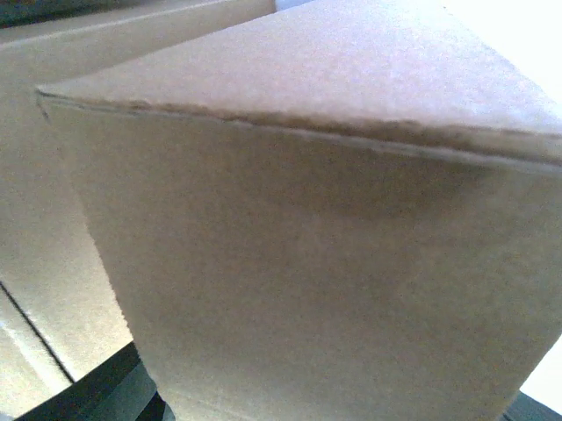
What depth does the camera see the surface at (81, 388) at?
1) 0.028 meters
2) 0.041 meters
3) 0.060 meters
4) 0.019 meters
3) 0.060 meters
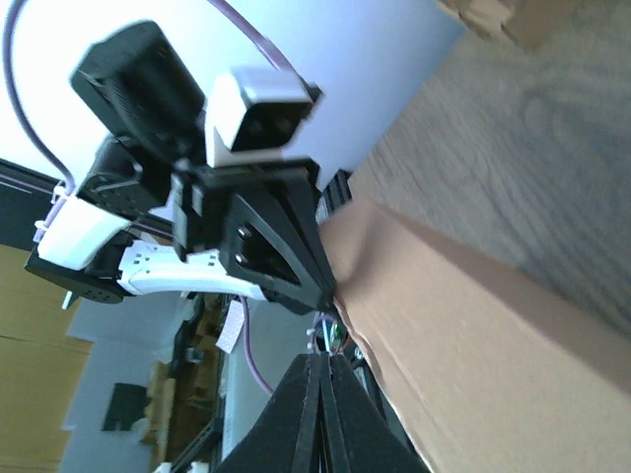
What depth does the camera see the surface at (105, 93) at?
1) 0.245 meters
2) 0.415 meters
1) 0.245 meters
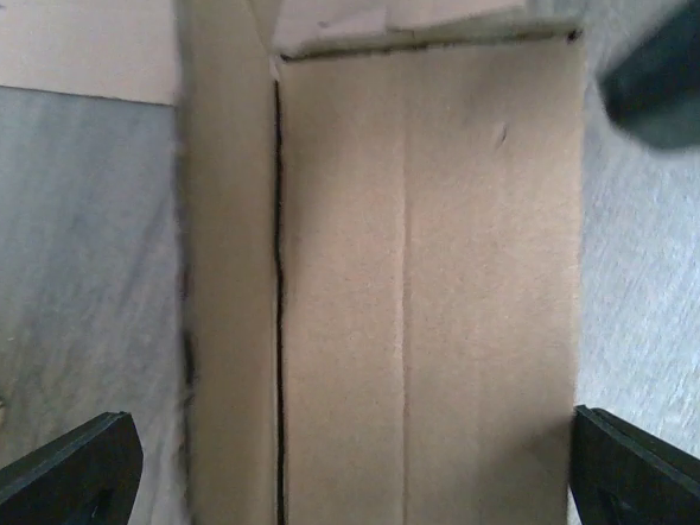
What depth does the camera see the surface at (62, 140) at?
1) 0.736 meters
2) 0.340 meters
2) 0.340 meters
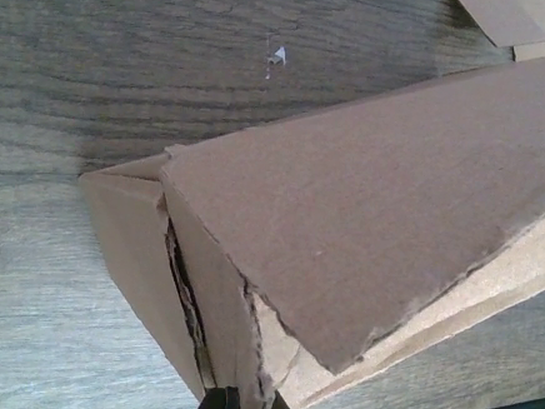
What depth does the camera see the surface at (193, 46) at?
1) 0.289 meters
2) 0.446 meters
1) 0.289 meters
